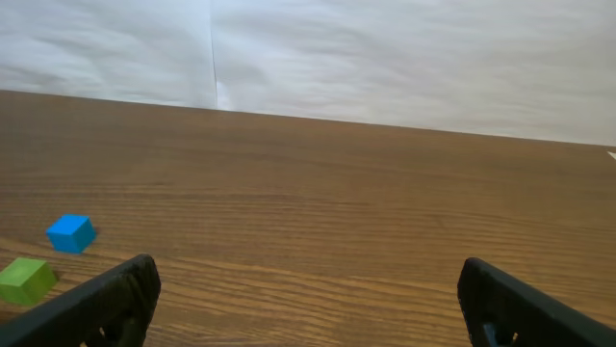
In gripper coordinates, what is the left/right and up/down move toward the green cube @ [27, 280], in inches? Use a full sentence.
Move the gripper 9.0 inches to the left and 4.7 inches down.
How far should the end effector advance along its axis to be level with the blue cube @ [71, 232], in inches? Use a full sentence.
Along the tool axis, the blue cube @ [71, 232] sits beyond the tool tip by 6.4 inches.
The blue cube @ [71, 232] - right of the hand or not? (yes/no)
No
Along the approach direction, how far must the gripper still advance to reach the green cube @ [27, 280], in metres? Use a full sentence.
The gripper's remaining advance to be level with the green cube @ [27, 280] is 0.107 metres.
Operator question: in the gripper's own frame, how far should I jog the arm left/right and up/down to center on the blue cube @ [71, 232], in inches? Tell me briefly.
It's 9.0 inches to the left and 4.6 inches down.
